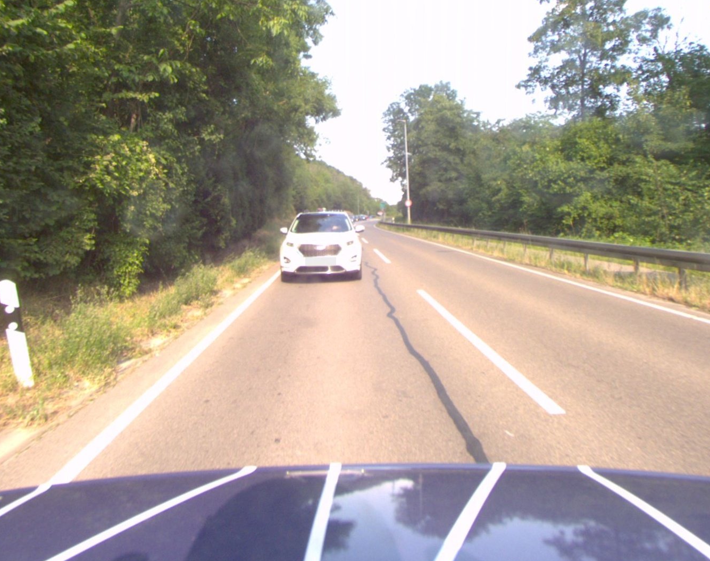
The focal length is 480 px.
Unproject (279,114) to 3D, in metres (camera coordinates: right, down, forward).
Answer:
(-2.60, -5.69, 15.92)

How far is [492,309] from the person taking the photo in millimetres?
8479

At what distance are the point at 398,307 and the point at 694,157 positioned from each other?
18.8 m

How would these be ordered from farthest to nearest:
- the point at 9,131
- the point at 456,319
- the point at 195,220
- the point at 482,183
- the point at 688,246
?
the point at 482,183
the point at 688,246
the point at 195,220
the point at 456,319
the point at 9,131

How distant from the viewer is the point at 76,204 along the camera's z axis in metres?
6.85

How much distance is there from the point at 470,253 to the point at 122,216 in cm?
1425

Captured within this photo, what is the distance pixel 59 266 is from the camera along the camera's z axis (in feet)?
22.2

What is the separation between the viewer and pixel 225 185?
13.1 meters

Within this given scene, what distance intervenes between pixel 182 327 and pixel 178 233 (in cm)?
395

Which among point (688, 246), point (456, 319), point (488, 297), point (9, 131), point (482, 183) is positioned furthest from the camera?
point (482, 183)

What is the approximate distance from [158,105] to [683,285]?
10.4m

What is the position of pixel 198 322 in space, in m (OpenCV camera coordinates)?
(-2.63, 0.68, 8.15)

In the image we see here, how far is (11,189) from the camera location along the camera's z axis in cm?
575

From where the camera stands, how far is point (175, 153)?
388 inches

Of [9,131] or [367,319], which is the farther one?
[367,319]

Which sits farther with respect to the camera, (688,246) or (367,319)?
(688,246)

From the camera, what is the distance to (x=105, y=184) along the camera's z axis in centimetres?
696

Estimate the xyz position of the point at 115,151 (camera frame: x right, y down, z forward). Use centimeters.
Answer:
(-387, -207, 746)

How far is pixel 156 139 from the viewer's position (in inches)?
359

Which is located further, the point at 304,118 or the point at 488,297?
the point at 304,118

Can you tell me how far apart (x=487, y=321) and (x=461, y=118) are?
1571 inches

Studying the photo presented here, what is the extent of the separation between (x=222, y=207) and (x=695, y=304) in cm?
1065

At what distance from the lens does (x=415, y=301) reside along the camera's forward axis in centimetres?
935
